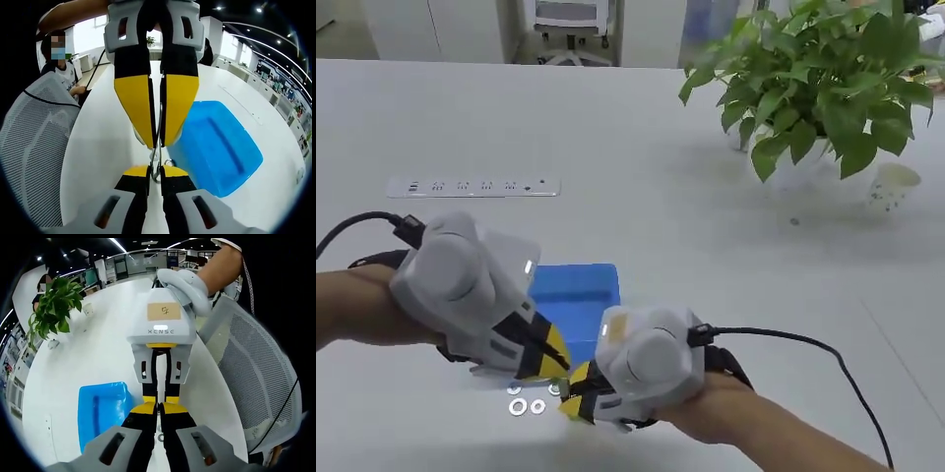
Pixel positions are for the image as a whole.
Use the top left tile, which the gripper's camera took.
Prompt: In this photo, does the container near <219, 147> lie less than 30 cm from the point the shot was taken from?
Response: Yes

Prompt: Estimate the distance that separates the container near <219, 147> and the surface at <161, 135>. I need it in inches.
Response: 6.6 in

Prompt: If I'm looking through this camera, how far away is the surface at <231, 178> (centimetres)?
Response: 12.3 cm

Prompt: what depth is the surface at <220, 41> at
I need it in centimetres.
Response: 284.9 cm

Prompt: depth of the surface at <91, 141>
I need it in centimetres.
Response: 17.1 cm

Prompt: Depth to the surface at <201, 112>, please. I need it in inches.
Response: 8.4 in

